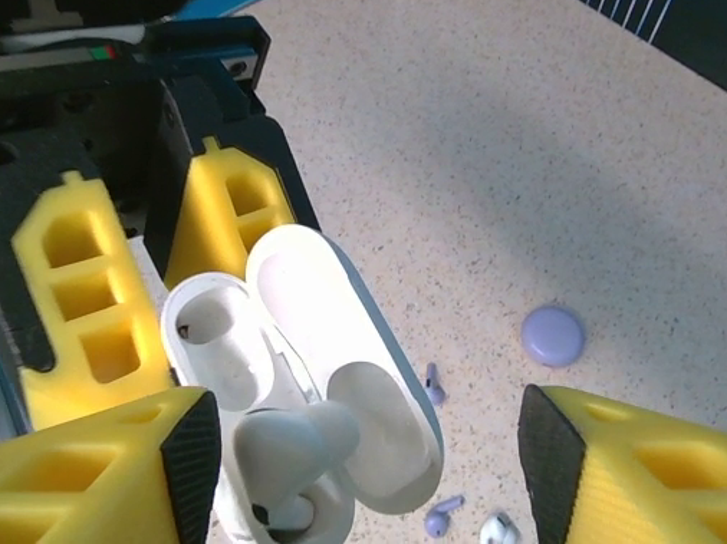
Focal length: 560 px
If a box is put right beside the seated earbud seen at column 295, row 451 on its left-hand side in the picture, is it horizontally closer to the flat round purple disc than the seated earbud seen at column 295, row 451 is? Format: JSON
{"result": "no"}
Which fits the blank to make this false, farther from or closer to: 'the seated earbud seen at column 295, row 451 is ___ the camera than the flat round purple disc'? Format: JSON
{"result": "farther from"}
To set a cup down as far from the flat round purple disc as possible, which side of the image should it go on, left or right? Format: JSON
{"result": "left"}
